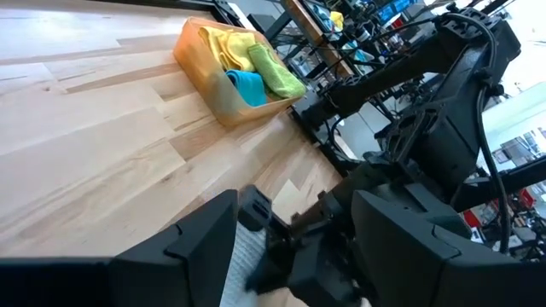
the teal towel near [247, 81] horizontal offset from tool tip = Left 5.9 centimetres
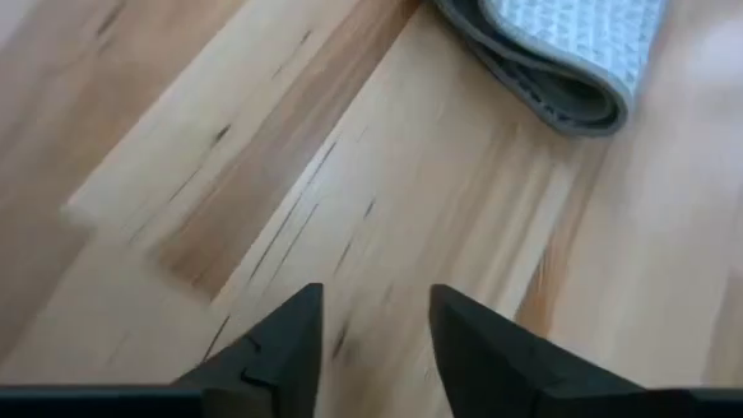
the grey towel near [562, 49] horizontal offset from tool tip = Right 7.3 centimetres
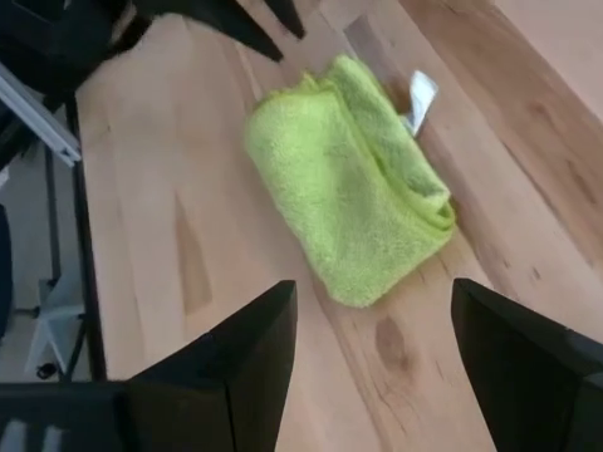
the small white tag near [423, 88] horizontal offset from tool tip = Right 4.2 centimetres
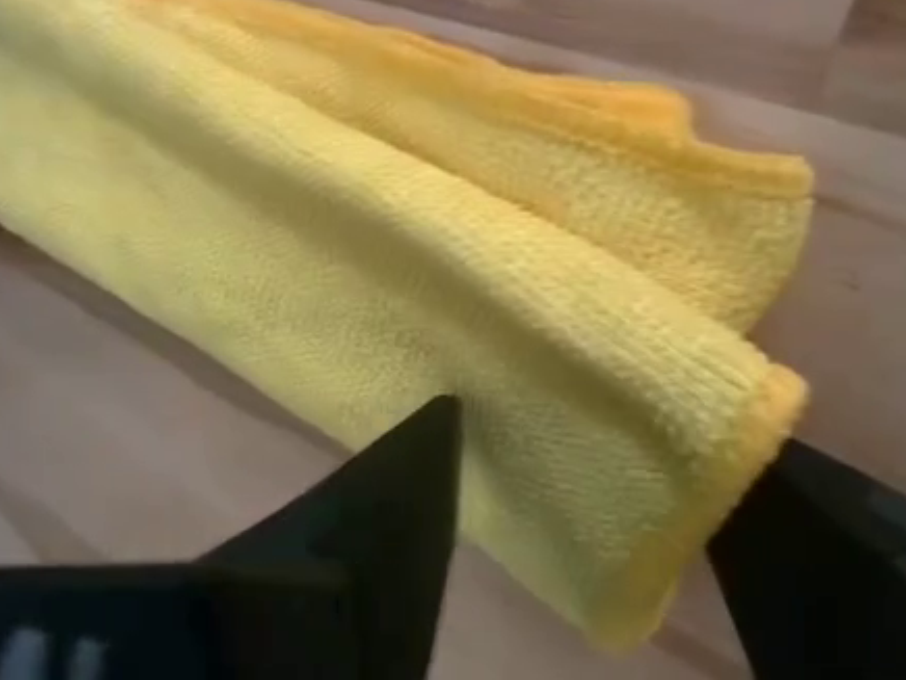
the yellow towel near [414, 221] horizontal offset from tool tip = Left 2.5 centimetres
